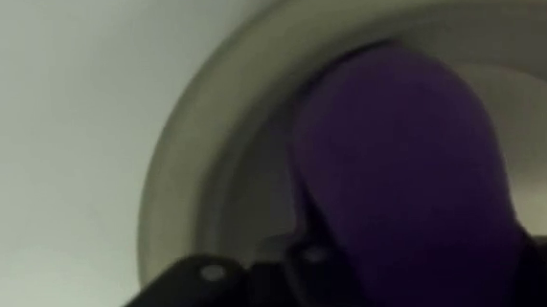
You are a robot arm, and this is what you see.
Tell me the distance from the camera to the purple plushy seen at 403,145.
roughly 13.7 centimetres

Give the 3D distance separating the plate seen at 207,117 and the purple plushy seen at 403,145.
roughly 4.2 centimetres

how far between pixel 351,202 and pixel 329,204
roughly 0.5 centimetres

